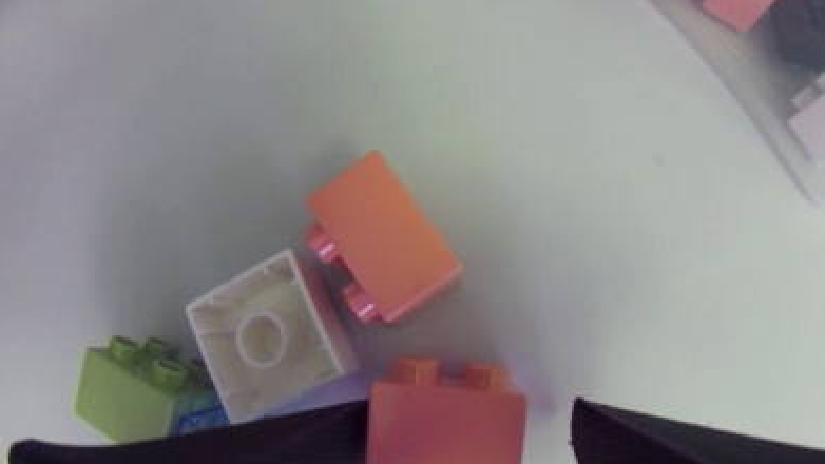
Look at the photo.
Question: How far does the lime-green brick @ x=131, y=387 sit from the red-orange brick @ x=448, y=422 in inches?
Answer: about 3.0 inches

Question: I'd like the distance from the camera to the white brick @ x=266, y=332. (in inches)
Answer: about 4.1 inches

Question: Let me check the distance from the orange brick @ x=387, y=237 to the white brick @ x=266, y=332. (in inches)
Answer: about 1.5 inches

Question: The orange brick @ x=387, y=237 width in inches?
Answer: about 0.8 inches

